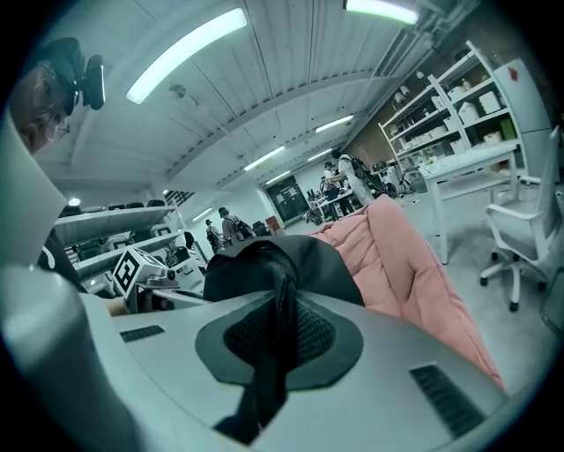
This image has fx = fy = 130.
Q: Which of the point at (218, 146) or the point at (213, 214) is the shorter distance from the camera?
A: the point at (218, 146)
Q: Please verify whether the lens is less than 3 feet from the point at (370, 286).
A: yes
Q: How far do you reckon the point at (218, 146) is from the point at (370, 286), in feet?
A: about 11.3 feet
Q: If you stretched a string from the point at (320, 146) straight to the point at (213, 214), how long would it be, in feet?
A: about 15.8 feet
Q: I'm trying to figure out how much farther back the point at (320, 146) is than the point at (374, 124). Any idea, in feet?
A: about 4.8 feet
Q: For this image, determine the depth of the point at (389, 171). (in feet)
A: about 10.6 feet
Q: Give an estimate of the distance between the point at (374, 124) and the point at (389, 171). (in feet)
A: about 6.0 feet
